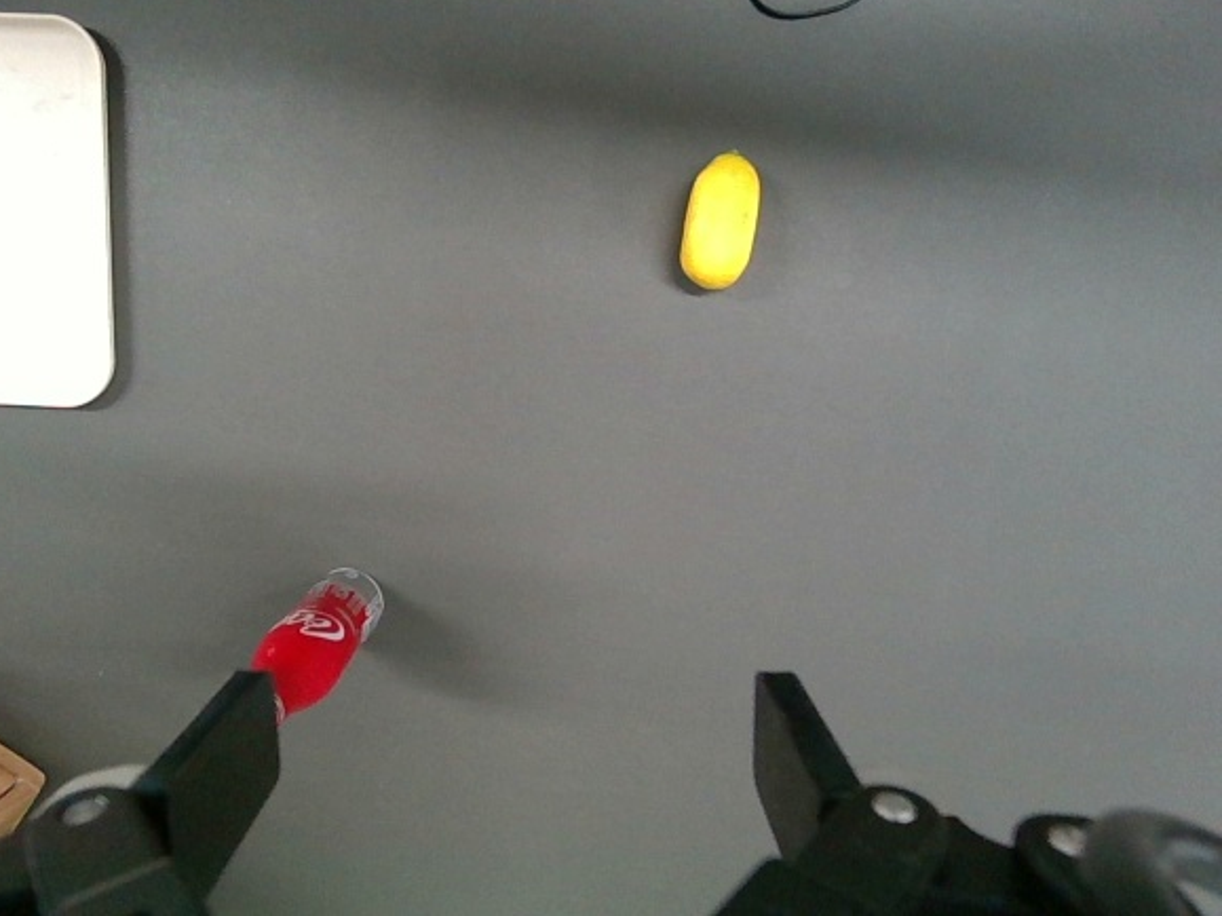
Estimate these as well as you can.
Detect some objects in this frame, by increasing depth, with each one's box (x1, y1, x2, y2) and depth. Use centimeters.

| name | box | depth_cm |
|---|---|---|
| red soda bottle | [251, 568, 384, 724] | 49.0 |
| yellow plastic fruit | [680, 152, 760, 289] | 50.8 |

